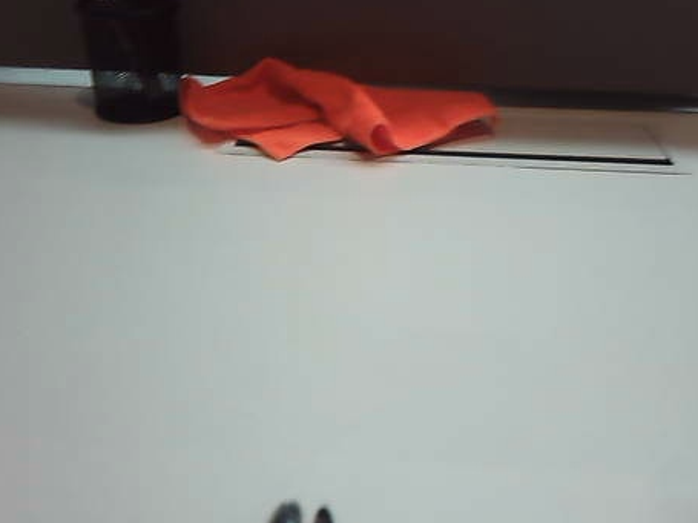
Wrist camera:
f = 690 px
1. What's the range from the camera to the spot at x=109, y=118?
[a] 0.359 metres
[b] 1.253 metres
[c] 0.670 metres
c
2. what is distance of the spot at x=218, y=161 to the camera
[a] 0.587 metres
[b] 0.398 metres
a
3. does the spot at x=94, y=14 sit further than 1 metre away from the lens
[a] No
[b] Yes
a
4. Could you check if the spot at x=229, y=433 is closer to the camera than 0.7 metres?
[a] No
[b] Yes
b
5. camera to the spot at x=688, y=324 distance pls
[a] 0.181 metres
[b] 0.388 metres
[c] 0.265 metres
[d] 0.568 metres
b
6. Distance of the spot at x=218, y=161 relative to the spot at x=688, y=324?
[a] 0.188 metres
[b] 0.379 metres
b
